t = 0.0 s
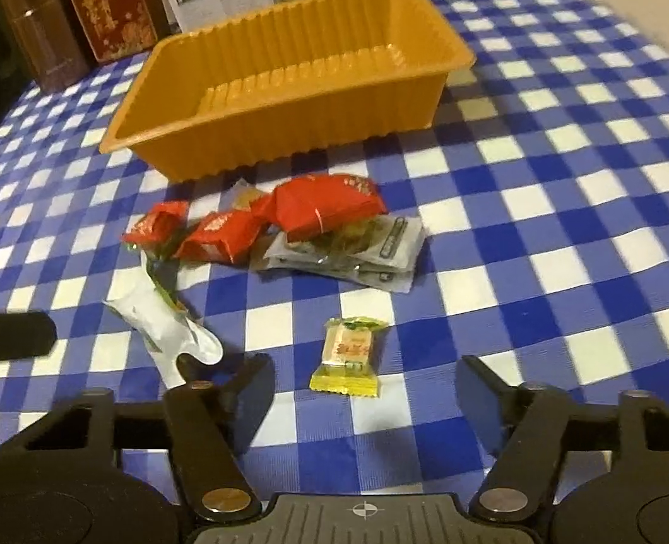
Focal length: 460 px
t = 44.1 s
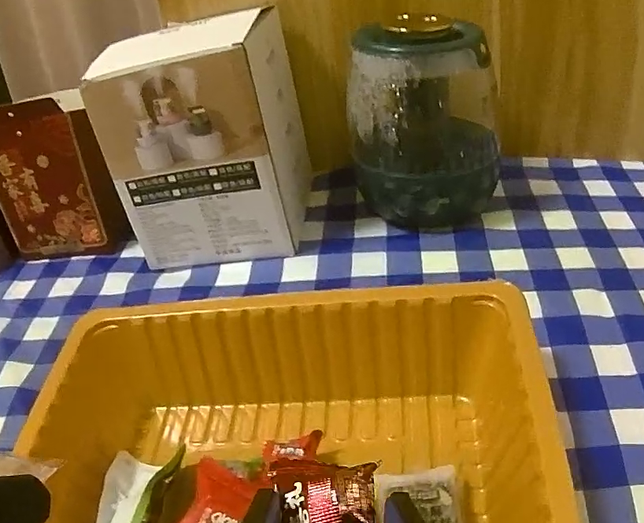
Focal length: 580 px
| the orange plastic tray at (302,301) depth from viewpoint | 33 centimetres |
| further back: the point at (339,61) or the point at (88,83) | the point at (339,61) |
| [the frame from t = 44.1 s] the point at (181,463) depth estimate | 33 centimetres |
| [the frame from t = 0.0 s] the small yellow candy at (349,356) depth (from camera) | 22 centimetres |
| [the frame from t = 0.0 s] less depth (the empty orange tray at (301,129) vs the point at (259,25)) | the empty orange tray at (301,129) |
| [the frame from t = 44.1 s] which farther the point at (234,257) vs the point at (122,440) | the point at (234,257) |
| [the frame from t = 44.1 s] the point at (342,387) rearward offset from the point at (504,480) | 8 centimetres |
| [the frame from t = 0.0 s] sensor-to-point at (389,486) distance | 19 centimetres |
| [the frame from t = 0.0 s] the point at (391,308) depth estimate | 25 centimetres |
